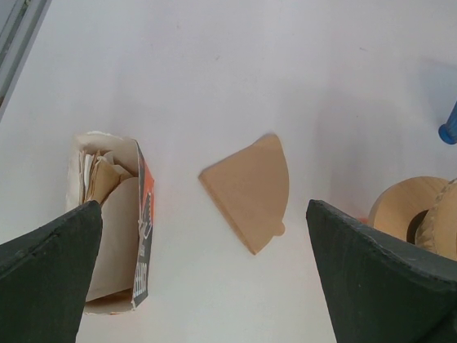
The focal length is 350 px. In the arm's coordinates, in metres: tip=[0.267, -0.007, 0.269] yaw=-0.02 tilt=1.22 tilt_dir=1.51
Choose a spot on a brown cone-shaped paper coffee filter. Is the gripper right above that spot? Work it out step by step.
Brown cone-shaped paper coffee filter: pixel (246, 180)
Going straight down, the gripper lands at: (178, 259)
Gap right in the picture ≈ 0.080 m
Gap up in the picture ≈ 0.094 m
Picture right, in the arm's axes = (cos(yaw), sin(yaw)) = (cos(-0.02), sin(-0.02)) = (1.000, -0.020)
Picture up, in the arm's axes = (-sin(yaw), cos(yaw)) = (0.020, 1.000)
Move = gap right * picture right + gap up * picture up = 0.080 * (1.000, -0.020) + 0.094 * (0.020, 1.000) = (0.082, 0.092) m
Target = tip + move = (0.267, -0.007) + (0.082, 0.092) = (0.349, 0.085) m
Length of the move = sqrt(0.082^2 + 0.092^2) = 0.123 m
Lined up (within 0.02 m)? 0.123 >= 0.02, so no
